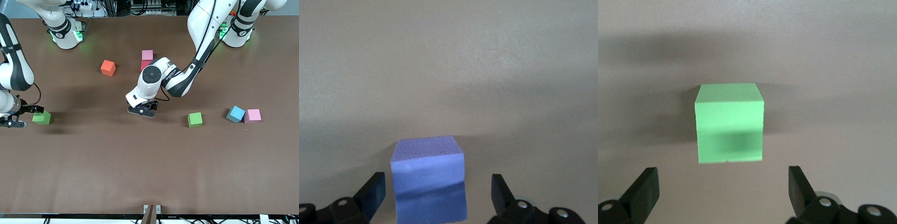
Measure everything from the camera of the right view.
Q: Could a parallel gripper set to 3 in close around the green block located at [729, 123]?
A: yes
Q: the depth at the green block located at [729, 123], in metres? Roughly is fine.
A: 0.18 m
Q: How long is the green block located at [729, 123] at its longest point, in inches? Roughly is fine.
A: 3 in
